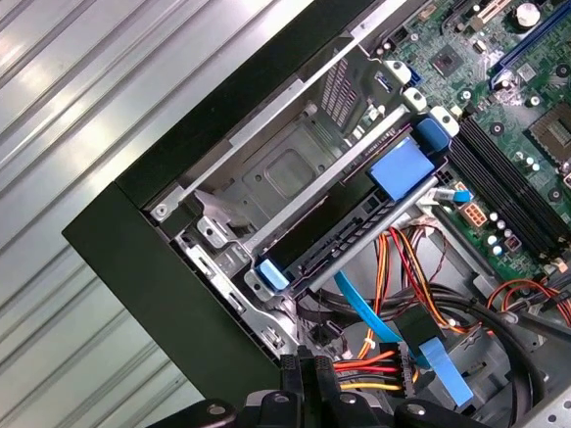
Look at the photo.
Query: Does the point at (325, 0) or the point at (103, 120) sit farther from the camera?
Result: point at (103, 120)
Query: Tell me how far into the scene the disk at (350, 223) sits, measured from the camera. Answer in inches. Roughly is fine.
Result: 8
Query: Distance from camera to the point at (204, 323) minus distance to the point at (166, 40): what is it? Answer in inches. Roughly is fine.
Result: -7
